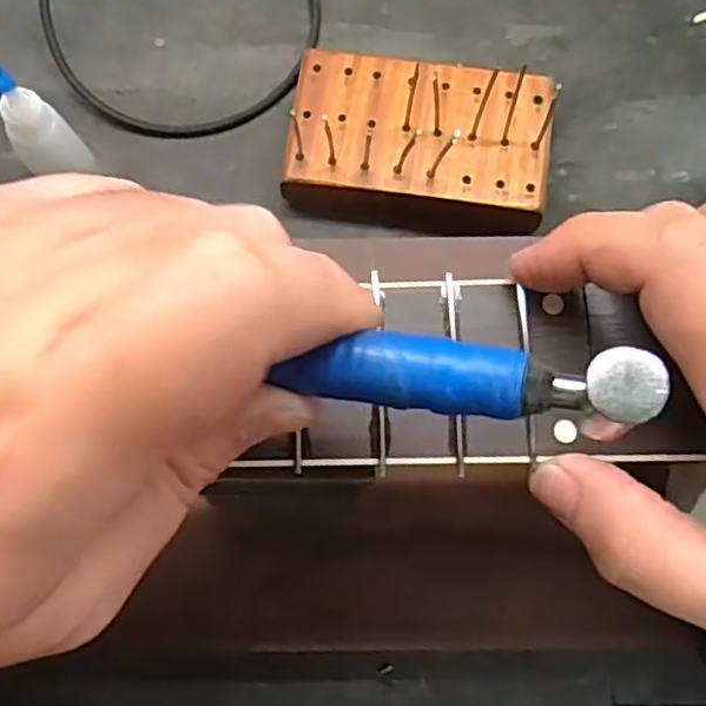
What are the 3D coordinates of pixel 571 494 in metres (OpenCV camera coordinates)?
(0.059, 0.038, 0.199)

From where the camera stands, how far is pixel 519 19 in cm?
38.7

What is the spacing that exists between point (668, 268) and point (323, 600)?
0.184 m

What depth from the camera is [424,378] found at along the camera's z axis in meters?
0.139

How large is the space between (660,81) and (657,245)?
0.250m

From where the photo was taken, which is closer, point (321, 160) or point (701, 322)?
point (701, 322)

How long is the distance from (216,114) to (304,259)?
27.0cm

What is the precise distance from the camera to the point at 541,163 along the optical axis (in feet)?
1.111

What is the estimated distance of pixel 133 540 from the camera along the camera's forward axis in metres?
0.148

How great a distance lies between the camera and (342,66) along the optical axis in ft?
1.155

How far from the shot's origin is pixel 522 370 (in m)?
0.135

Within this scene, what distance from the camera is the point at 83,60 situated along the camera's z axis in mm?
373

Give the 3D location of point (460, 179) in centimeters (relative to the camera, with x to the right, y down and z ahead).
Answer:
(4.9, -7.9, 33.6)

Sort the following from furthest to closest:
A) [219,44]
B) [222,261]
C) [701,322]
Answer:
[219,44], [701,322], [222,261]

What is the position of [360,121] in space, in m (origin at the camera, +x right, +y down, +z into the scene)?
(0.003, -0.108, 0.344)

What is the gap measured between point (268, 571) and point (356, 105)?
0.698 ft

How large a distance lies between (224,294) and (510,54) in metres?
0.321

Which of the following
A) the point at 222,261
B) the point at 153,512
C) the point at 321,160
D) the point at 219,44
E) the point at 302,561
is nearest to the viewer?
the point at 222,261

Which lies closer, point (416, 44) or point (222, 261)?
point (222, 261)

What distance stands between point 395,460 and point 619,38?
0.980ft

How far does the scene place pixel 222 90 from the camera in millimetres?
374

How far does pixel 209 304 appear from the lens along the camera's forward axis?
11.2 cm

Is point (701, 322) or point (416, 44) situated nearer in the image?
point (701, 322)
